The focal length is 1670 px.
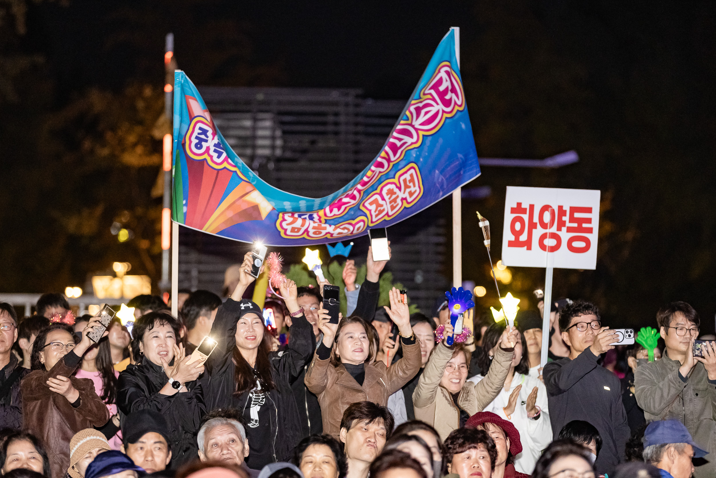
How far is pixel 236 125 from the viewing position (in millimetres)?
28108

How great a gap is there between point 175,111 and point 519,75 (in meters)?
50.2

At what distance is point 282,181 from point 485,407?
15.1 metres

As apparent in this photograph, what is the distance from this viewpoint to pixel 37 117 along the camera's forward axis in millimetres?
62838

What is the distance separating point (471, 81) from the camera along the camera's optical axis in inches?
2714

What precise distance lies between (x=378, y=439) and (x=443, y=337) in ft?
4.74

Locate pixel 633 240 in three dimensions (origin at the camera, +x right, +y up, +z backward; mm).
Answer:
(7710, -40, -46721)

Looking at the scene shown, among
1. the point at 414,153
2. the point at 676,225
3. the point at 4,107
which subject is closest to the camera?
the point at 414,153

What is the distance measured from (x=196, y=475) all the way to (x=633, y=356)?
7777 mm

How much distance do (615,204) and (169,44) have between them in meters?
28.4

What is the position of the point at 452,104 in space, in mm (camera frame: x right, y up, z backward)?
(878, 1254, -15578)

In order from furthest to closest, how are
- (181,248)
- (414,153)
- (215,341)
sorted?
1. (181,248)
2. (414,153)
3. (215,341)

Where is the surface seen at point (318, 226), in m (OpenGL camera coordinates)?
(-0.36, 0.11, -14.99)

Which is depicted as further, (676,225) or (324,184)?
(676,225)

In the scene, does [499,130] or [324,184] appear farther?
[499,130]

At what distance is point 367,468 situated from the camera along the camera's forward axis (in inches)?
423

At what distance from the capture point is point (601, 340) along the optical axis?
11813 mm

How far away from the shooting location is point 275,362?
12367 mm

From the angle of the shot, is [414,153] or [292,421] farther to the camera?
[414,153]

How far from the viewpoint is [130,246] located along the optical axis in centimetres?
6550

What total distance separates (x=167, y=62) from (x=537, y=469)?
13.3 meters

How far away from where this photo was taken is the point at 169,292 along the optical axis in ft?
77.2

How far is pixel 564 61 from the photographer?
58.9 m
